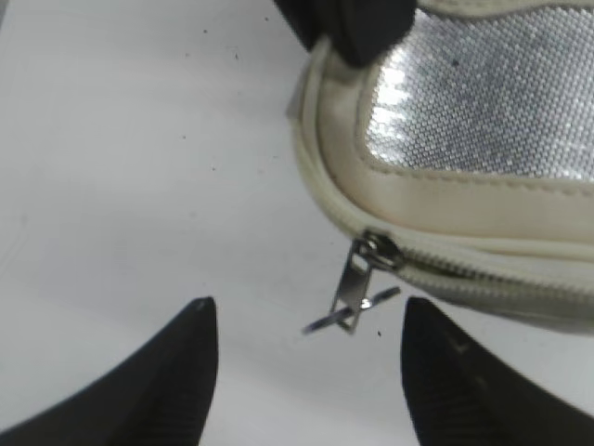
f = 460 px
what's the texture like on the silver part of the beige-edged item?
small shiny bumps or dots
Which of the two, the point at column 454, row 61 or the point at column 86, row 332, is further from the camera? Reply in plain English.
Between the point at column 454, row 61 and the point at column 86, row 332, the object deeper in the scene is the point at column 86, row 332.
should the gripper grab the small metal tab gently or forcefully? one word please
gently
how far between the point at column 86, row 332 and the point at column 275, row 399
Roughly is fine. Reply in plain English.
distance from the point at column 86, row 332 to the point at column 275, row 399 is roughly 6 inches
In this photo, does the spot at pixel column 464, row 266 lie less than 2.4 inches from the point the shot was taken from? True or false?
False.
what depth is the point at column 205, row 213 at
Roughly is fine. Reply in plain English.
The range from the camera to the point at column 205, row 213 is 12 inches.
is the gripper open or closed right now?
it's open
